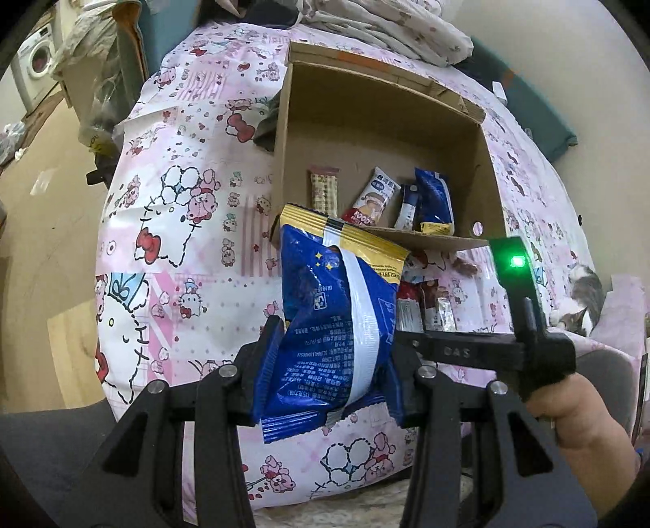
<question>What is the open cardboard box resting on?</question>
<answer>It is resting on a bed covered with a pink and white cartoon sheet.</answer>
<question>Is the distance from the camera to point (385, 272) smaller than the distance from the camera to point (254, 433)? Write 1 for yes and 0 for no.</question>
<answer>1</answer>
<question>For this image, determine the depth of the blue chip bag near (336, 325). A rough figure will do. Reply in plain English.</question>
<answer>In this image, the depth of the blue chip bag near (336, 325) is roughly 89 millimetres.</answer>
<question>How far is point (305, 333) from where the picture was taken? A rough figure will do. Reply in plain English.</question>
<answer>In camera coordinates, point (305, 333) has a depth of 95 millimetres.</answer>
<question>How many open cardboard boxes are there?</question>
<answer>There is one open cardboard box.</answer>
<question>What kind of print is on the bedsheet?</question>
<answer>Cartoon</answer>
